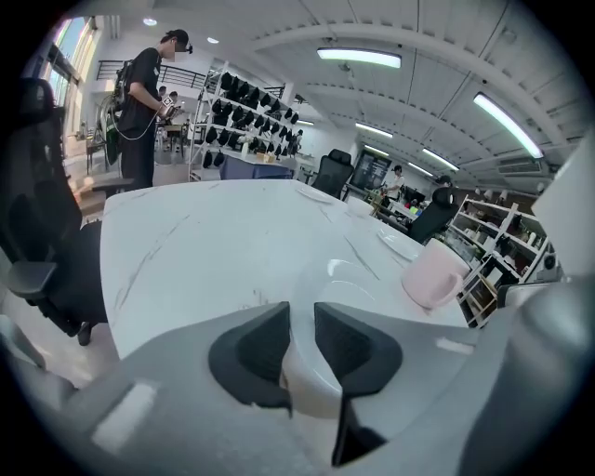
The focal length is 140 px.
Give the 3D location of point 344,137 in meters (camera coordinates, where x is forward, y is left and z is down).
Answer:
(4.593, -1.696, -3.638)

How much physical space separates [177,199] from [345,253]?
0.333 m

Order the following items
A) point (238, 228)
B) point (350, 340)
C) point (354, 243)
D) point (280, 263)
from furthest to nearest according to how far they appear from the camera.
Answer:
point (354, 243) > point (238, 228) > point (280, 263) > point (350, 340)

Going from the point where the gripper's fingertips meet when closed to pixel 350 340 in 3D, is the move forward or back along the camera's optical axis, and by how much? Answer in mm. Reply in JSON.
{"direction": "back", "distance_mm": 39}

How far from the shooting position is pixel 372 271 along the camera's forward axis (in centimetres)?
22.4

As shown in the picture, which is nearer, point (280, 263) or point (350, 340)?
point (350, 340)

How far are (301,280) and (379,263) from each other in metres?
0.182

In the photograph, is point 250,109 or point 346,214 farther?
point 250,109

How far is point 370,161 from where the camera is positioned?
15.304 ft

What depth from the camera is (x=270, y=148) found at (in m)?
2.725

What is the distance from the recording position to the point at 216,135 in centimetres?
169.1

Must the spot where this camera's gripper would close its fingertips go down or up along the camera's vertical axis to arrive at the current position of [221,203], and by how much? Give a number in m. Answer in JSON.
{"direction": "up", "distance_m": 0.113}

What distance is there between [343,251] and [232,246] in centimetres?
18.5

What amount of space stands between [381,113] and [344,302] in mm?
4896

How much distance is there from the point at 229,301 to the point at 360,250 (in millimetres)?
249

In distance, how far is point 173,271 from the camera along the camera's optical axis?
10.9cm

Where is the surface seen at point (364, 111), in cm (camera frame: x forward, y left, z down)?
(313.0, -191.5, -358.6)

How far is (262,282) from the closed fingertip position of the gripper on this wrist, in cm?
5.7

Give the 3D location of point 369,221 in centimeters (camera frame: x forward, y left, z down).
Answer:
(49.2, -26.0, -4.2)

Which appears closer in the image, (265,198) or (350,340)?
(350,340)

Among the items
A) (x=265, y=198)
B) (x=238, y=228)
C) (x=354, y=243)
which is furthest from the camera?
(x=265, y=198)

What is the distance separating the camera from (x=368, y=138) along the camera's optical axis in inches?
180.17

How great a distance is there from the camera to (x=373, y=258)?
26.0 centimetres

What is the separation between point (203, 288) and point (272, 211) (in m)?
0.213

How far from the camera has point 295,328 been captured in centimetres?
10.9

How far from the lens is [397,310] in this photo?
0.158m

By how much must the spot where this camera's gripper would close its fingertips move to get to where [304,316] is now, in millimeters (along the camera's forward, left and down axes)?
(12, 3, 26)
